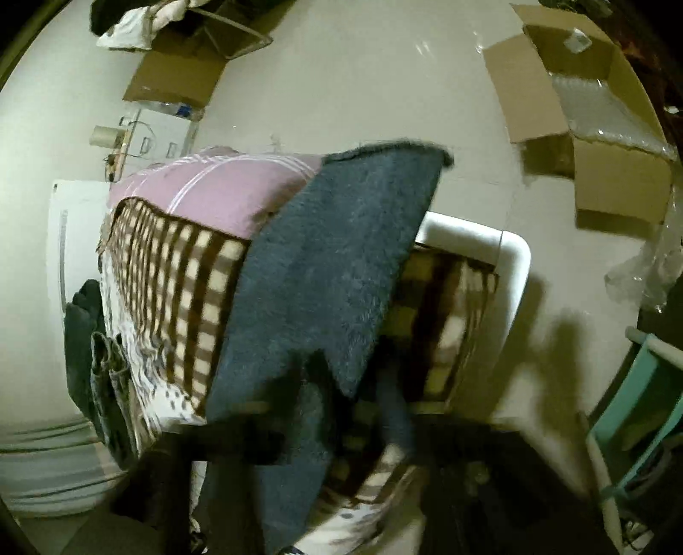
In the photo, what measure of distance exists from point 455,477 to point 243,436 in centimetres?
6.0

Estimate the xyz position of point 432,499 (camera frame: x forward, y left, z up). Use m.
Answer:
(0.043, -0.021, -0.048)

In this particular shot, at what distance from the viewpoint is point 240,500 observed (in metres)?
0.040

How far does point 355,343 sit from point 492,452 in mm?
63

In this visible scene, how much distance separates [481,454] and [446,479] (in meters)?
0.015

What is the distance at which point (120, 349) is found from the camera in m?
0.492

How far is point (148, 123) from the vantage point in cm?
93.7

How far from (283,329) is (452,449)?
0.312ft

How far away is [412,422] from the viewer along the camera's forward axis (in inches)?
2.78

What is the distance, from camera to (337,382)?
0.336ft

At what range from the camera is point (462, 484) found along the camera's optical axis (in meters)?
0.046

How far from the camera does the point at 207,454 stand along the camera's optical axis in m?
0.056

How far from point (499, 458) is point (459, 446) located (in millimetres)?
13

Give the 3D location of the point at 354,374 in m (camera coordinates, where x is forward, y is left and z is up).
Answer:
(0.098, -0.005, -0.033)

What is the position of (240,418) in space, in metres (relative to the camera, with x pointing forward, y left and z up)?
(0.070, 0.031, -0.040)

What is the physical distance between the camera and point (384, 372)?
0.324ft

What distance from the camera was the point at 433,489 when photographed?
4.6cm
